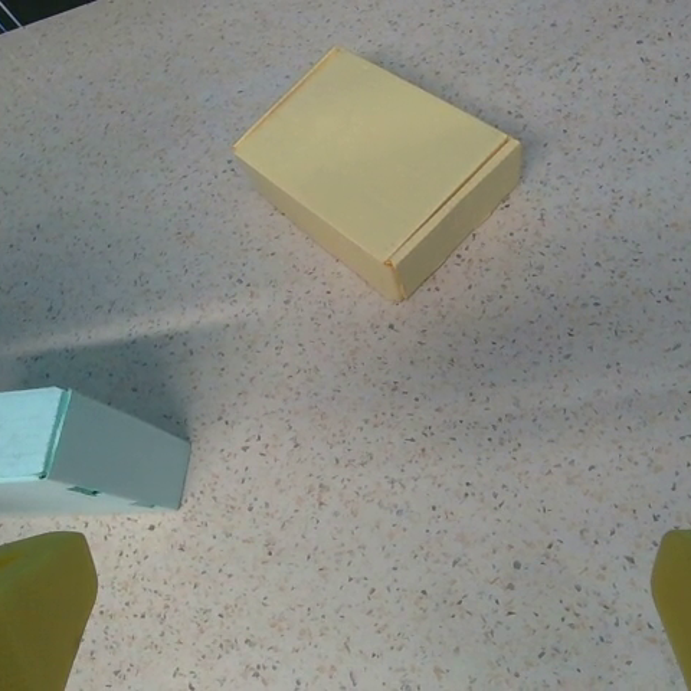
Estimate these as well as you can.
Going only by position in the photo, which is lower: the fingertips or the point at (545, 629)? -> In the photo, the point at (545, 629) appears lower than the fingertips.
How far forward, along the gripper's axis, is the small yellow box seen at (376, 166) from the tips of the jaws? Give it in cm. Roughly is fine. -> About 27 cm along the axis.
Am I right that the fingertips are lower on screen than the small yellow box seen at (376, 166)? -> Yes.
